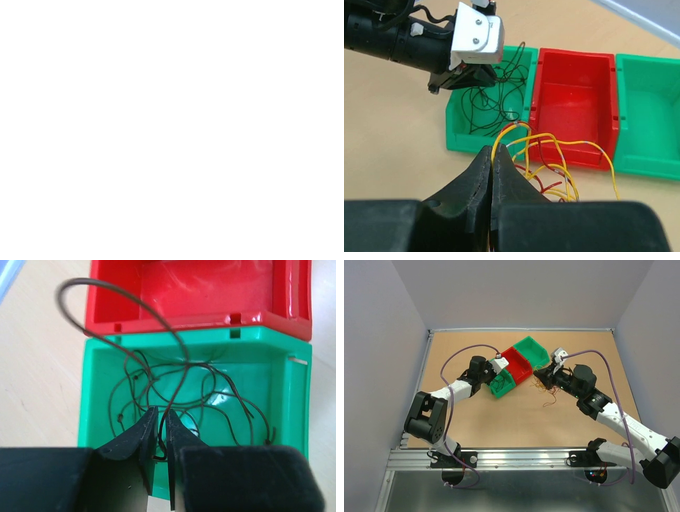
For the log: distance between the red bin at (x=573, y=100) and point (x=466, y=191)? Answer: 429mm
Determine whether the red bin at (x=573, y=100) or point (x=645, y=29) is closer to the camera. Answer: The red bin at (x=573, y=100)
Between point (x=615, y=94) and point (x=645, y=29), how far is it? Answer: 286mm
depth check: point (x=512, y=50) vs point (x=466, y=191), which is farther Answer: Point (x=512, y=50)
